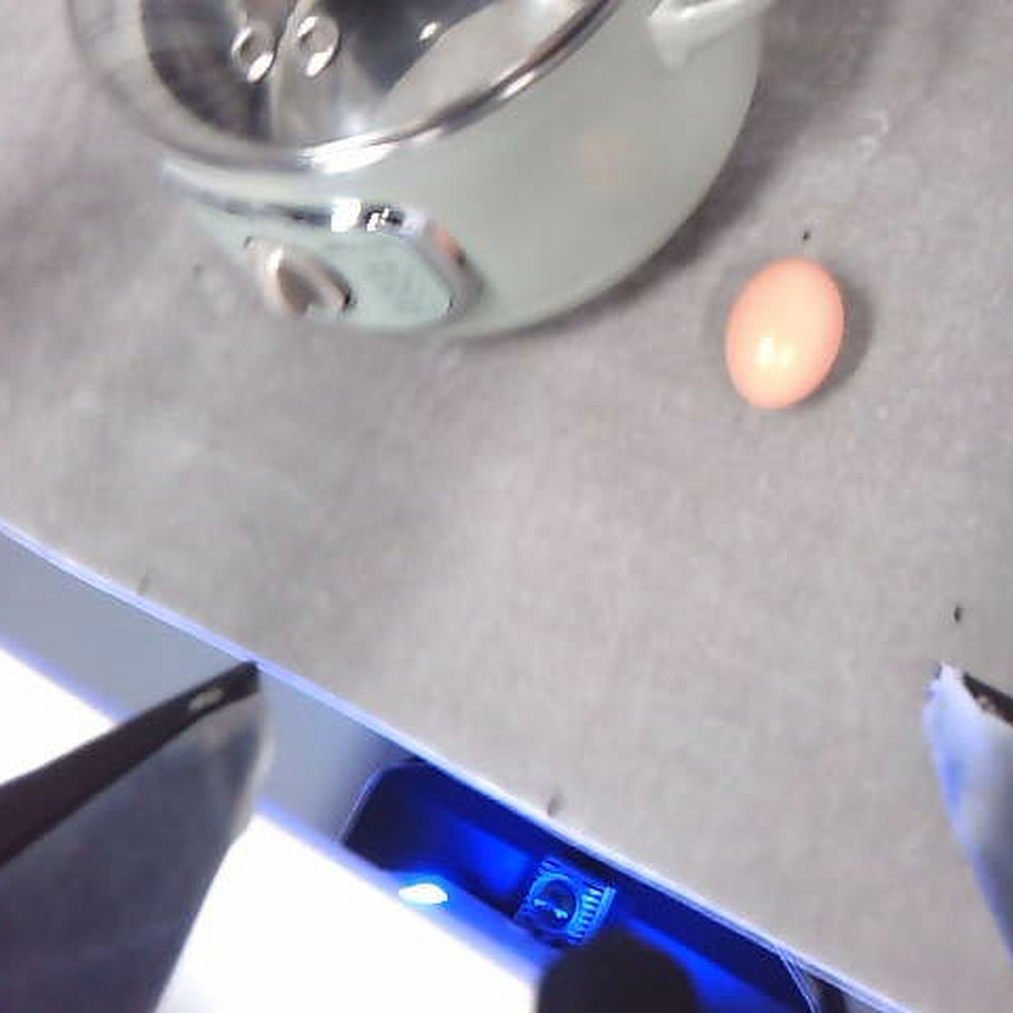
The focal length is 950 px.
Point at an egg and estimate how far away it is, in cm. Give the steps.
Position in the image: (786, 330)
Endpoints: (785, 258), (785, 408)
Size in the image = 408 - 258 = 150 px
Actual size ≈ 5.8 cm
Distance = focal length * actual size / size in the image = 950 * 5.8 / 150 = 36.7 cm
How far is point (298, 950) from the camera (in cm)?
36.6
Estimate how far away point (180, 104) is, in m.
0.35
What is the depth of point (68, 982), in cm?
8.6
